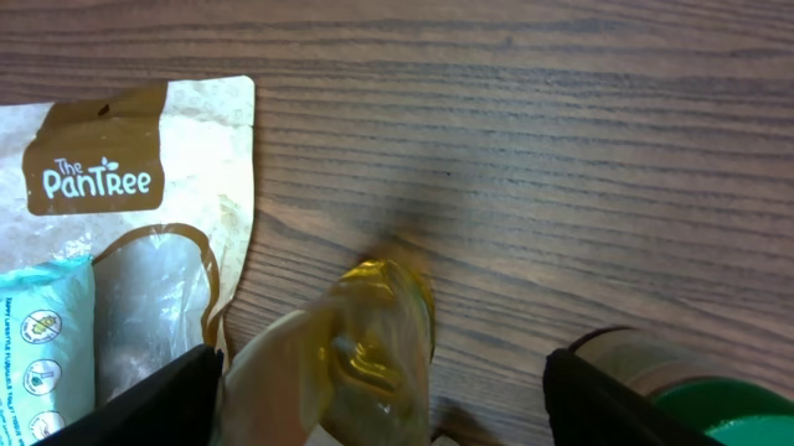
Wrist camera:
(1) If pixel size alone were used to judge real size, would that method underestimate or overestimate the green-lidded jar at x=721, y=404 relative to the brown-and-cream snack pouch at x=128, y=169?
Solution: overestimate
(2) After turning this image 90 degrees to the left, is the green-lidded jar at x=721, y=404 in the bottom or top half?
Solution: top
(3) If this photo were mirrored left to right, would the brown-and-cream snack pouch at x=128, y=169 end up on the left half?
Solution: no
